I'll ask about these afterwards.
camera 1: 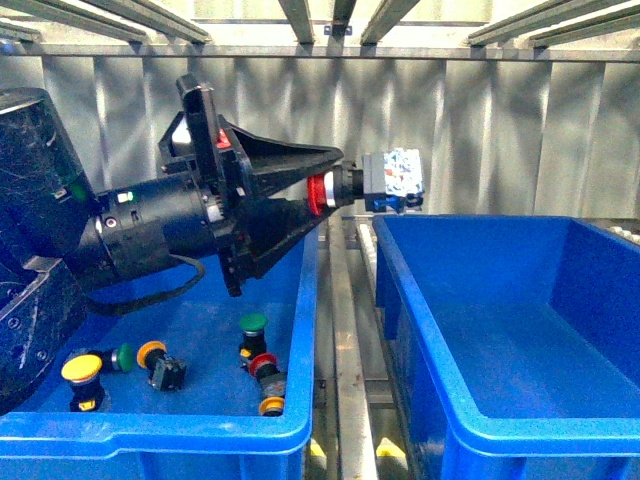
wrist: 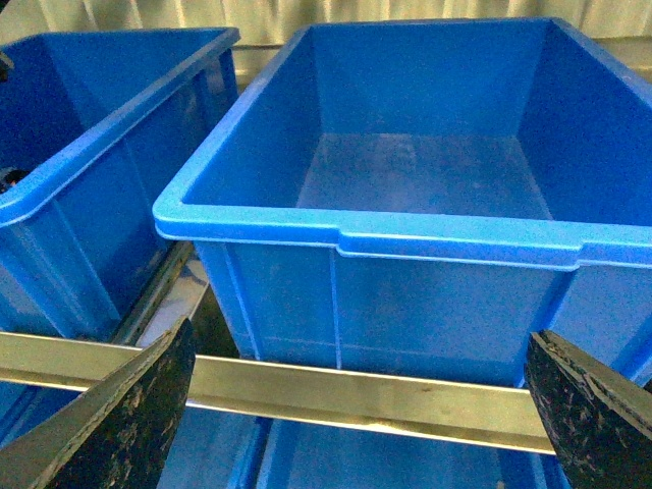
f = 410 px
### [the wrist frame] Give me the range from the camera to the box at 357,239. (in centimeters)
About 21.0 cm.

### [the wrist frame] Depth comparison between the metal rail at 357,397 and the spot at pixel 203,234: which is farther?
The metal rail at 357,397.

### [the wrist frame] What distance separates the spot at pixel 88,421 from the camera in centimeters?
About 6.6 cm.

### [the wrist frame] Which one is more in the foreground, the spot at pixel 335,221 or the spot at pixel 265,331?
The spot at pixel 335,221.

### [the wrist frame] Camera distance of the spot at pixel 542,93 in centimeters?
About 54.9 cm.

